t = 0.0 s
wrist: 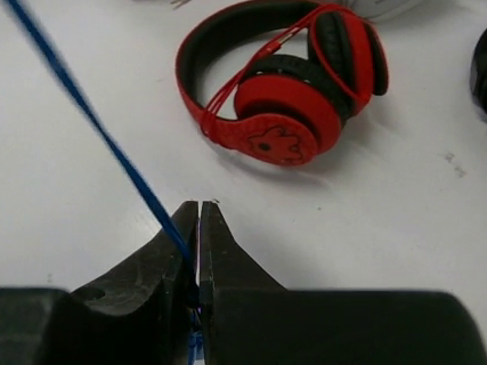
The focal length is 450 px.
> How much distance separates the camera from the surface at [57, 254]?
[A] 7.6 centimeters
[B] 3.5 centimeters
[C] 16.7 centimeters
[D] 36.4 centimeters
[D] 36.4 centimeters
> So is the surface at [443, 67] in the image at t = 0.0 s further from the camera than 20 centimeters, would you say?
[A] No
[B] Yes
[B] Yes
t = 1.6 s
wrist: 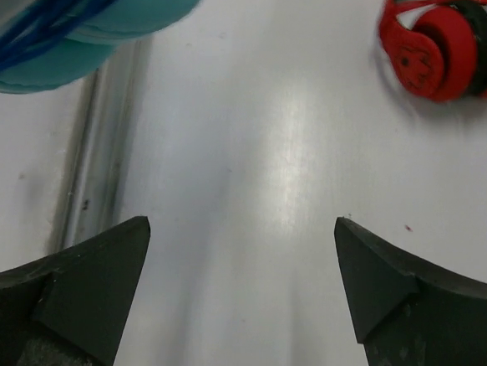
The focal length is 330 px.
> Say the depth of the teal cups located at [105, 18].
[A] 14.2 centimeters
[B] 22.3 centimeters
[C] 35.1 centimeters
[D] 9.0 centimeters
[A] 14.2 centimeters
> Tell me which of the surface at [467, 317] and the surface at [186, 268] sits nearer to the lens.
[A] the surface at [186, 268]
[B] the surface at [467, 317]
[B] the surface at [467, 317]
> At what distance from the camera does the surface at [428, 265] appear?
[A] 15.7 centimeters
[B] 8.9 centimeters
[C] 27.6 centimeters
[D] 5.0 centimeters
[B] 8.9 centimeters
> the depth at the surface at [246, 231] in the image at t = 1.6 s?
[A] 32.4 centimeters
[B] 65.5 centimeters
[A] 32.4 centimeters
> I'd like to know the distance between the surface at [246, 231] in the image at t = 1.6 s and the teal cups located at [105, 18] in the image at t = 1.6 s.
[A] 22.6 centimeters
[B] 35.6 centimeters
[A] 22.6 centimeters
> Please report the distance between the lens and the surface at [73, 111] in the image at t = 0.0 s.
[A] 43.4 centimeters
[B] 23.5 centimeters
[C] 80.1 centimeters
[A] 43.4 centimeters
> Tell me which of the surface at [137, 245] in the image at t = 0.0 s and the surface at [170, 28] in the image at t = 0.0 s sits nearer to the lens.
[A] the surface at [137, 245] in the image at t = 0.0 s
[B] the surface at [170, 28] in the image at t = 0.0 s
[A] the surface at [137, 245] in the image at t = 0.0 s
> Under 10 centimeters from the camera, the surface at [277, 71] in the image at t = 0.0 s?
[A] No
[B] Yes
[A] No
